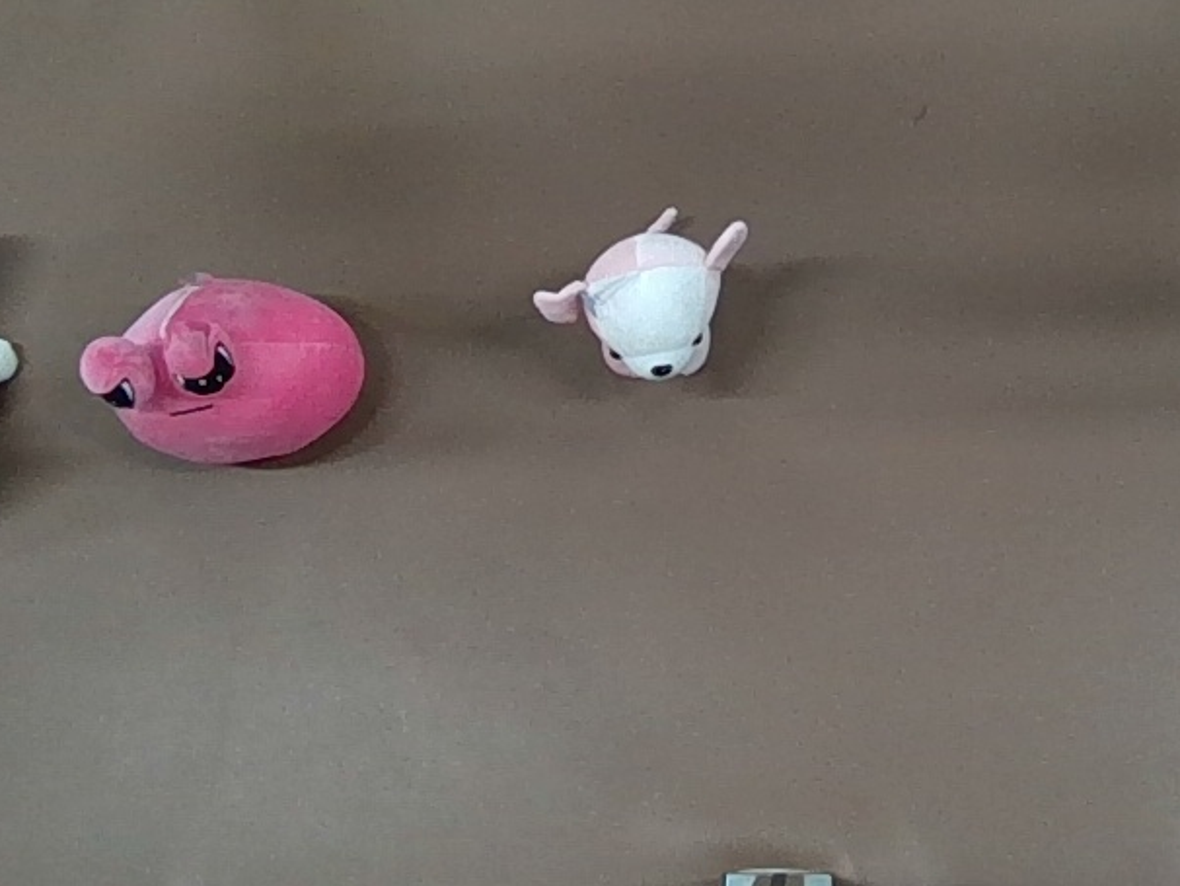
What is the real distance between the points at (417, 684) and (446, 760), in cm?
6.4
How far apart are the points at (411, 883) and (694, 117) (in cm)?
67.8
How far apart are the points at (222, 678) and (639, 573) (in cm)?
34.0
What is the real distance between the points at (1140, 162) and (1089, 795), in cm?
54.6
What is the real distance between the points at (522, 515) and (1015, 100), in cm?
58.2
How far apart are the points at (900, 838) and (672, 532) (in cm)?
29.3
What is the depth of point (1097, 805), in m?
0.982
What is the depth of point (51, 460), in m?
1.093
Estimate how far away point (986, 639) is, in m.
1.027
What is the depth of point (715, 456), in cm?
108.5
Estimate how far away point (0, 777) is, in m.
1.000
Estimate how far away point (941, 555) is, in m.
1.052
